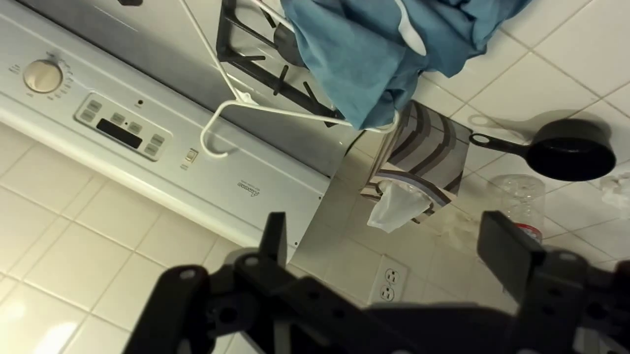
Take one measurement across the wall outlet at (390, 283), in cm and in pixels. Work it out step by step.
True size ≈ 6.8 cm
Opposite edges: (375, 279), (404, 288)
Apparent size = √((404 - 375)² + (288 - 279)²) = 30 px
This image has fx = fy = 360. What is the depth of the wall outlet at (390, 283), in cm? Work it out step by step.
Depth = focal length · true size / apparent size = 360 · 6.8 / 30 = 81.6 cm
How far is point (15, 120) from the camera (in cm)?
55.3
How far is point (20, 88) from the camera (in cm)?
55.5
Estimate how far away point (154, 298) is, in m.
0.096
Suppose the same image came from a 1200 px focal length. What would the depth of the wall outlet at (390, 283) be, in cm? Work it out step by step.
Depth = focal length · true size / apparent size = 1200 · 6.8 / 30 = 272.0 cm
